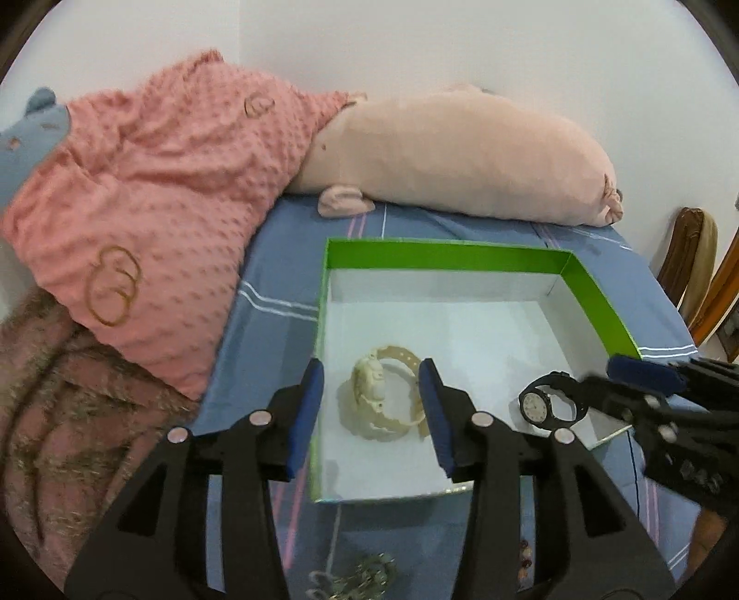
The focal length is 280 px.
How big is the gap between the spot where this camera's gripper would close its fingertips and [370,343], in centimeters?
12.4

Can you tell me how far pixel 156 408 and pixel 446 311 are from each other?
28.5cm

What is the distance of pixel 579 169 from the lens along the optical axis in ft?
1.155

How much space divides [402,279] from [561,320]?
0.657ft

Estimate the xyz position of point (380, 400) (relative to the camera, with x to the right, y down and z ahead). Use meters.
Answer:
(0.007, 0.071, 0.180)

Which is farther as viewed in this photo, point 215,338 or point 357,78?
point 357,78

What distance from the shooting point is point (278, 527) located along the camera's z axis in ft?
0.446

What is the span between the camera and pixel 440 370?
0.237m

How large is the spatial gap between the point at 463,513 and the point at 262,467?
170 mm

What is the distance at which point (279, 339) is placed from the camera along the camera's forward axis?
0.253 meters

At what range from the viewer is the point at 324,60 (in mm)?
451

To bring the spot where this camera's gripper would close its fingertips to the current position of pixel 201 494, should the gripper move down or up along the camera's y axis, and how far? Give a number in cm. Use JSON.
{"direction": "down", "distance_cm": 2.1}

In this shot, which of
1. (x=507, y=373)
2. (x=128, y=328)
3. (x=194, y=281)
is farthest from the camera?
(x=507, y=373)

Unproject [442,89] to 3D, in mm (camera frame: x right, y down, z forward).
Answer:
(157, -440, 481)

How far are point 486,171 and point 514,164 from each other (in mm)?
51

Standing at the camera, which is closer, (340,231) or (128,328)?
(128,328)

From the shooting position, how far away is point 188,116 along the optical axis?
0.870 feet

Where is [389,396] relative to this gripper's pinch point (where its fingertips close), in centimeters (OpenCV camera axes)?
(1.6, 4.7, 8.6)

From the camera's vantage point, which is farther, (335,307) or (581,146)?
(581,146)

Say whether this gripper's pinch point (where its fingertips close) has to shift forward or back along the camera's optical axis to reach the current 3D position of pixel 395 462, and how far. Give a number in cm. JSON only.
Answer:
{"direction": "forward", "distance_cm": 4.8}

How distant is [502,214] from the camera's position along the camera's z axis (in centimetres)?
41.7

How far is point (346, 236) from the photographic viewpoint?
379mm

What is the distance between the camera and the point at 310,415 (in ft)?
0.296

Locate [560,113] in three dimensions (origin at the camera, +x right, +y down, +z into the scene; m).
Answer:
(0.465, -0.438, 0.466)

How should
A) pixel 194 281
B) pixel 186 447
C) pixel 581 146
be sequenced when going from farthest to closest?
pixel 581 146, pixel 194 281, pixel 186 447

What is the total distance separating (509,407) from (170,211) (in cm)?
35.6

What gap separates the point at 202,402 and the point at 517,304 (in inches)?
13.22
